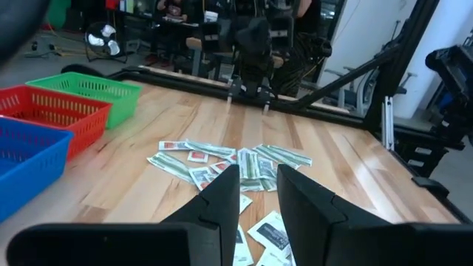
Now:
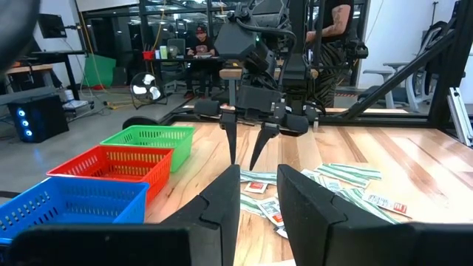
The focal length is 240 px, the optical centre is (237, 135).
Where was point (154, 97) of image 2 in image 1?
[112, 52]
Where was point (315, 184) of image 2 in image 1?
on the gripper
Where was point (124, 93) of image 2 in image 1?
[77, 40]
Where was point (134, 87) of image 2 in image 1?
[90, 36]
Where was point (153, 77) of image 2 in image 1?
[114, 30]
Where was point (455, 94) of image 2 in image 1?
[388, 103]
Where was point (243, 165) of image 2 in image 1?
[186, 134]
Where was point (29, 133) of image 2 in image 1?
out of view
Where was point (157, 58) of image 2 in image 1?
[122, 9]
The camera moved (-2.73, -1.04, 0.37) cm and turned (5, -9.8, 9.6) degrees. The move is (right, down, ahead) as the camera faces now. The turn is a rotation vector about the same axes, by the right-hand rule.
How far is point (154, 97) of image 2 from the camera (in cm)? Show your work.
Same point in image 1: (112, 52)
Lens distortion: small
Corrected for the turn = (112, 52) rotated by (-5, 9.8, -9.6) degrees = (153, 96)
Disparity in x = 153 − 154 = -1 px, too small to triangulate
Depth by eye ≈ 377.9 cm
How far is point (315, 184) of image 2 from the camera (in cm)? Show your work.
Same point in image 1: it moves with the camera, so can't triangulate
Depth by eye ≈ 8.3 cm
